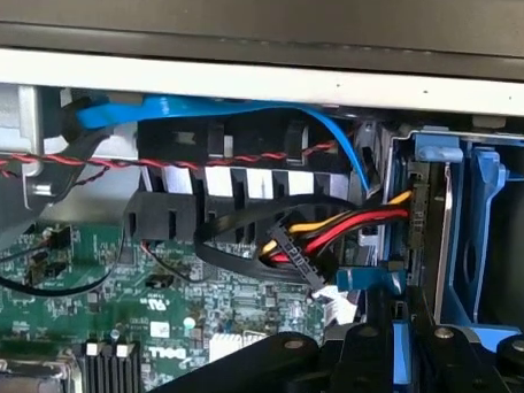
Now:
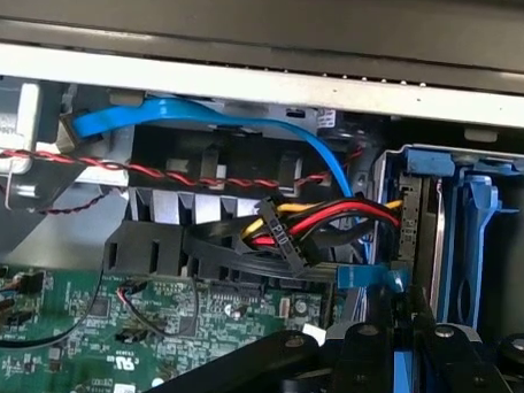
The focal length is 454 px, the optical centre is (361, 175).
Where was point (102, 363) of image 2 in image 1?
[137, 305]
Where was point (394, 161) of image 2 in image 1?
[402, 146]
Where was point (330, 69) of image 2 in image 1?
[333, 62]
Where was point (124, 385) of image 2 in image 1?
[159, 323]
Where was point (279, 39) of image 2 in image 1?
[278, 33]
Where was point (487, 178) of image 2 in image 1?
[495, 154]
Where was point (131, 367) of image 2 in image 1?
[163, 307]
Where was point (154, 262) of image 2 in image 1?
[173, 229]
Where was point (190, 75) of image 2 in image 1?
[188, 74]
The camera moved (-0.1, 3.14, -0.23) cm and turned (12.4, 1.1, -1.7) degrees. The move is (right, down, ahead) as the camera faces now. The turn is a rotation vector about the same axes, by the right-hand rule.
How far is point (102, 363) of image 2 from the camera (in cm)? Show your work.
In image 1: (137, 305)
Lens distortion: small
Without the rotation = (137, 305) rotated by (-12.4, -1.1, 1.7) degrees = (99, 414)
Shift in y = 414 - 363 = 51 px
Pixels from centre = 414 - 175 = 239 px
Depth = (focal length * move down - pixels from centre * move ahead) / shift = (454 * 3.14 - 239 * (-0.23)) / 51 = (1425.56 - (-54.97)) / 51 = 1480.53 / 51 = 29.0 cm
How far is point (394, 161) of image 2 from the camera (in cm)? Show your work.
In image 1: (402, 146)
Lens distortion: small
Without the rotation = (402, 146) rotated by (-12.4, -1.1, 1.7) degrees = (393, 246)
Shift in y = 246 - 161 = 85 px
Pixels from centre = 246 - 175 = 71 px
Depth = (focal length * move down - pixels from centre * move ahead) / shift = (454 * 3.14 - 71 * (-0.23)) / 85 = (1425.56 - (-16.33)) / 85 = 1441.89 / 85 = 17.0 cm
